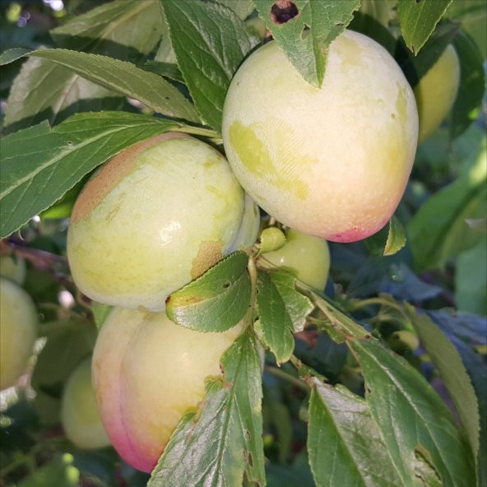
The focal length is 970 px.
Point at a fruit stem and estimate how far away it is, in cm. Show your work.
Position in the image: (252, 288)
Endpoints: (251, 256), (252, 322)
Size in the image = √((252 - 251)² + (322 - 256)²) = 66 px
True size ≈ 1.7 cm
Distance from the camera = focal length × true size / size in the image = 970 × 1.7 / 66 = 25.0 cm
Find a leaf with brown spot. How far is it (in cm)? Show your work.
Position in the image: (214, 297)
Endpoints: (178, 323), (247, 271)
Size in the image = √((247 - 178)² + (323 - 271)²) = 86 px
True size ≈ 2.0 cm
Distance from the camera = focal length × true size / size in the image = 970 × 2.0 / 86 = 22.6 cm
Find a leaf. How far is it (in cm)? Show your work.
Position in the image: (450, 373)
Endpoints: (407, 303), (476, 456)
Size in the image = √((476 - 407)² + (456 - 303)²) = 168 px
True size ≈ 4.6 cm
Distance from the camera = focal length × true size / size in the image = 970 × 4.6 / 168 = 26.6 cm
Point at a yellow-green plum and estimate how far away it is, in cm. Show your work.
Position in the image: (323, 137)
Endpoints: (243, 63), (396, 206)
Size in the image = √((396 - 243)² + (206 - 63)²) = 209 px
True size ≈ 4.6 cm
Distance from the camera = focal length × true size / size in the image = 970 × 4.6 / 209 = 21.3 cm
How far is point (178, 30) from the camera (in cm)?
23.5
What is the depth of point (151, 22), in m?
0.29
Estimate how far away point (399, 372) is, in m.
0.26
